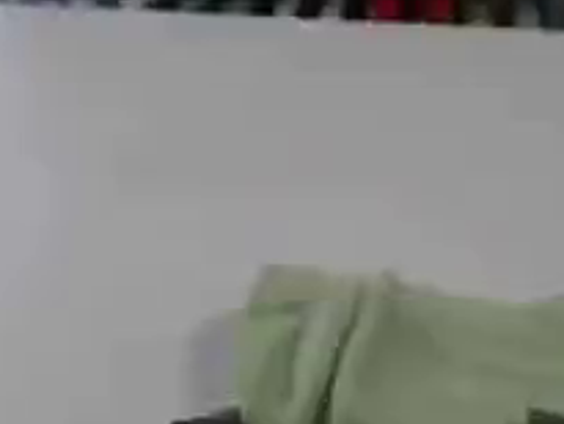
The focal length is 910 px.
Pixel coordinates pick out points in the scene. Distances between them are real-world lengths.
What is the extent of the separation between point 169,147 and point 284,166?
2.25 inches

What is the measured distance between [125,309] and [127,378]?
3.8 cm

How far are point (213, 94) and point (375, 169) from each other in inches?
4.70

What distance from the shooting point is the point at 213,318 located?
1.008 feet

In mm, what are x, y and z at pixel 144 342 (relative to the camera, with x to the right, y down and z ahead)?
(-44, 42, 295)

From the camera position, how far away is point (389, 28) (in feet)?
1.919

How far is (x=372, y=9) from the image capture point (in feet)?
4.362

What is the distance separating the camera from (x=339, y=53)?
21.31 inches

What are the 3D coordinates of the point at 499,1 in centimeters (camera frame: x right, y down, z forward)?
(34.9, -33.7, 143.2)

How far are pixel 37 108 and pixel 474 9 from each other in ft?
3.444

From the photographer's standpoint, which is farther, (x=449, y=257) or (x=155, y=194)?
(x=155, y=194)

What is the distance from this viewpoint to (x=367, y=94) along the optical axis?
485 mm

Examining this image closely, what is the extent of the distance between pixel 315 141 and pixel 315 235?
0.088m

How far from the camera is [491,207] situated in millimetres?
374

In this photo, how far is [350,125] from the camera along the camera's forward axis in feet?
1.471

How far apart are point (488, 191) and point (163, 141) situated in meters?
0.153

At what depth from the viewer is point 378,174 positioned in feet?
1.321

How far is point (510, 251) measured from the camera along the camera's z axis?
0.343 meters

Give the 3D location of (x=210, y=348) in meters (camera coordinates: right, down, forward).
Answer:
(-0.022, 0.043, 0.292)
